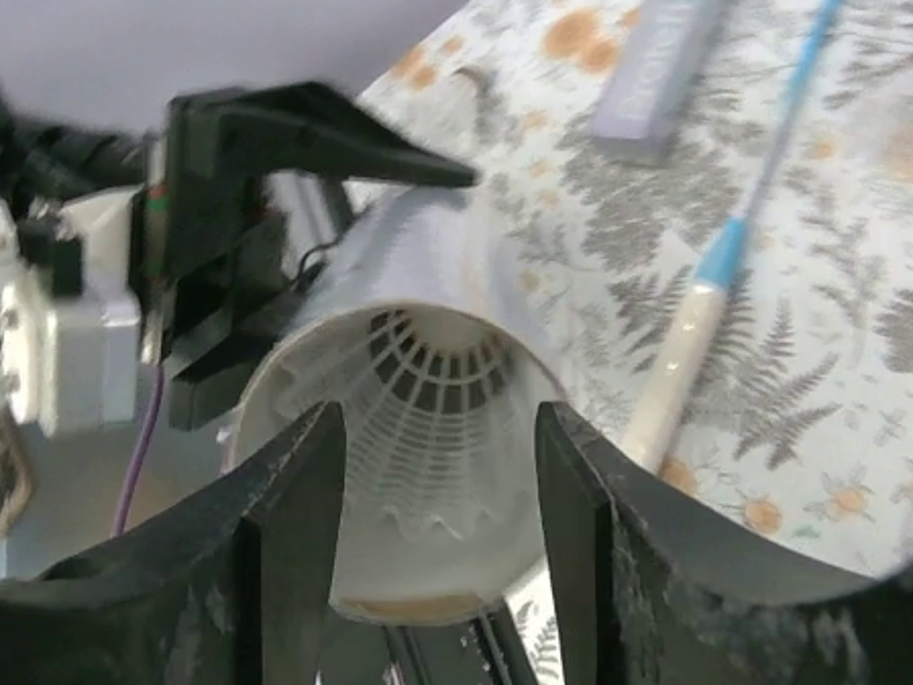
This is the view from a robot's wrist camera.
If a crop mistakenly cut the racket handle @ (655, 416) out of the photo, which half was removed, left or right?
right
Moving sideways, through which edge could the racket handle @ (655, 416) leave the frame after the shorter trip: left or right?
right
